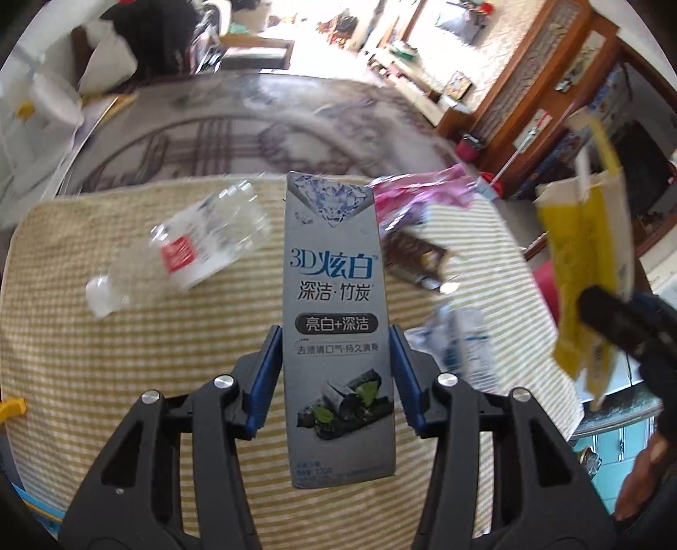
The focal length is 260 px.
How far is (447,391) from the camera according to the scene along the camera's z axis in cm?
7.0

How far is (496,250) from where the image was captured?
1.138 feet

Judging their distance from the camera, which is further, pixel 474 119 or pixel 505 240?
pixel 474 119

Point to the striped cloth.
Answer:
(126, 360)

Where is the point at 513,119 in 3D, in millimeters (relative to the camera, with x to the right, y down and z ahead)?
(1570, -1307, 1654)

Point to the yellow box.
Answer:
(588,262)

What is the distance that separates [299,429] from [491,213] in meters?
0.450

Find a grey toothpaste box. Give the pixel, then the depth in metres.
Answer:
[334, 275], 0.113 metres

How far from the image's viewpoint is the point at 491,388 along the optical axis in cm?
17.2

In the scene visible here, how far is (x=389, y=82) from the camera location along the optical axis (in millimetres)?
2721

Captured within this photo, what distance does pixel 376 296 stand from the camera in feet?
0.380

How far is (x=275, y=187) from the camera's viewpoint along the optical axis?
0.919 ft

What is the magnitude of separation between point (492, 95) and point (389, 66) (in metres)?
1.542

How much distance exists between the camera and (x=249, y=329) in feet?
0.647

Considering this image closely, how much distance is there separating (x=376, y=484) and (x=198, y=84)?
663 millimetres

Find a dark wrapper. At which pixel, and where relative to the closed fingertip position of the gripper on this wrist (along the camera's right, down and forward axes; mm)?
(418, 258), offset (87, -43, 138)

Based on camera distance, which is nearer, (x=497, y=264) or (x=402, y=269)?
(x=402, y=269)

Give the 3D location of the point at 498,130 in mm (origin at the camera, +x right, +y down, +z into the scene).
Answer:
(1519, -1277, 1867)

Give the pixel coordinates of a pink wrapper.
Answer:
[415,190]

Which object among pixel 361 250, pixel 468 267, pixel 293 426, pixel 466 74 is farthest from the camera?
pixel 466 74

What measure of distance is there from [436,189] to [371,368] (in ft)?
0.612

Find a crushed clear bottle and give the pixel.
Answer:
(198, 245)

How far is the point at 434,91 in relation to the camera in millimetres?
2129
